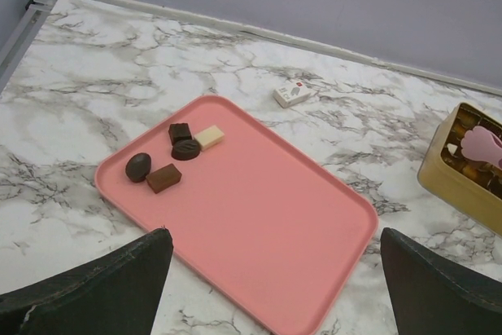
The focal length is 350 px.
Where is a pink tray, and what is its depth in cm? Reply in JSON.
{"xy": [268, 196], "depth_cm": 45.5}
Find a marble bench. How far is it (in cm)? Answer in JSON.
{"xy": [50, 99], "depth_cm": 44.3}
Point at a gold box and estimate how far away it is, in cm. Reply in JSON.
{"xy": [464, 187], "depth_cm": 51.3}
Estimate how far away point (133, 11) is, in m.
0.578
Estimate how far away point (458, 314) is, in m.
0.082
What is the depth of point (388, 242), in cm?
13.8
